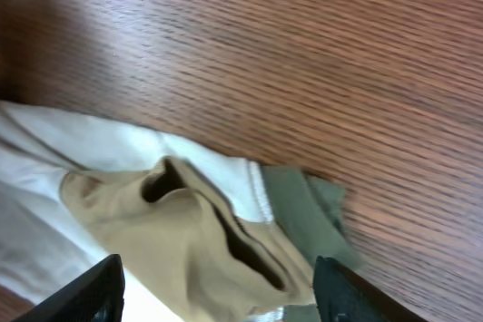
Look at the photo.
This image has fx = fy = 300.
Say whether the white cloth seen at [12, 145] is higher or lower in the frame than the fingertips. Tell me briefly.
In the frame, the white cloth seen at [12, 145] appears higher than the fingertips.
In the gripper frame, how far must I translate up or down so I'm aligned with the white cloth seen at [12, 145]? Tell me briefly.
I'd say 20 mm up.
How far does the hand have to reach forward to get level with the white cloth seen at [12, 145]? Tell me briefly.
It's 58 mm.
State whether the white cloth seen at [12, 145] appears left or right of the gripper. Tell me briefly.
Left, as far as I can tell.
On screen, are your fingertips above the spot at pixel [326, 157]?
No.
